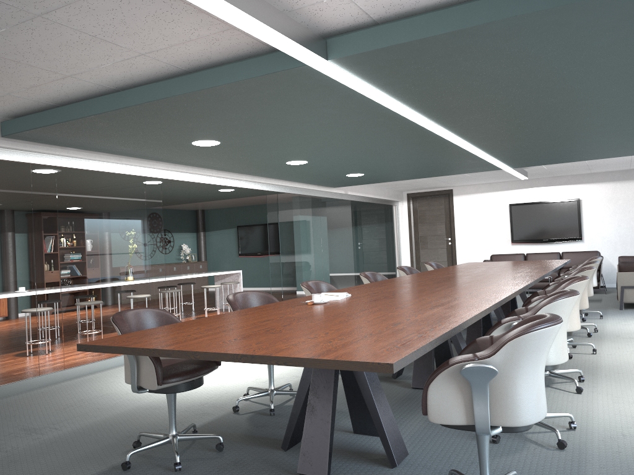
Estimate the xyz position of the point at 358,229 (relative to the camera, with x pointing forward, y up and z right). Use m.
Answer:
(10.37, 0.16, 0.79)

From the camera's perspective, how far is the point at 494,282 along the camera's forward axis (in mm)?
4269

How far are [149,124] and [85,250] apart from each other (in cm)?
159

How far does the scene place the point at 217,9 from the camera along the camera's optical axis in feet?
7.17

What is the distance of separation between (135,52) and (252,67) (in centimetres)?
65

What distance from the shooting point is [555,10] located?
240cm

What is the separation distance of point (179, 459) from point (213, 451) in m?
0.18

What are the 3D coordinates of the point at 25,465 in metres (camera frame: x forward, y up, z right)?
(2.84, -1.18, -1.51)

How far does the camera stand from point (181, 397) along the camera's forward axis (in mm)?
4010

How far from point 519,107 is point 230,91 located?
7.31 ft

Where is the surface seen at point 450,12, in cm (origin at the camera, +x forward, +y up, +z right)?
(258, 106, 63)

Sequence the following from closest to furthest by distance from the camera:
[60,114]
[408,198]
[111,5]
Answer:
[111,5] → [60,114] → [408,198]

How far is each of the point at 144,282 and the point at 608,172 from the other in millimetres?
8866

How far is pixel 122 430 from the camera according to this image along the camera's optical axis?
334 cm

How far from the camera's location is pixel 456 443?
2.84 meters

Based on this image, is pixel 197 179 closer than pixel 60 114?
No

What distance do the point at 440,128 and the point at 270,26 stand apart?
8.66ft

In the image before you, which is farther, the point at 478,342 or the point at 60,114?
the point at 60,114

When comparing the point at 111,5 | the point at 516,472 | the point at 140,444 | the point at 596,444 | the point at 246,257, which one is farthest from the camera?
the point at 246,257

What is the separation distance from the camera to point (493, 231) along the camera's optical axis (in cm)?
1142

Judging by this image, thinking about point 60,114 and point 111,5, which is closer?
point 111,5

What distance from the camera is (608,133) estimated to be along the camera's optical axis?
5487mm

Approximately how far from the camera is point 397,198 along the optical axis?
12.1m
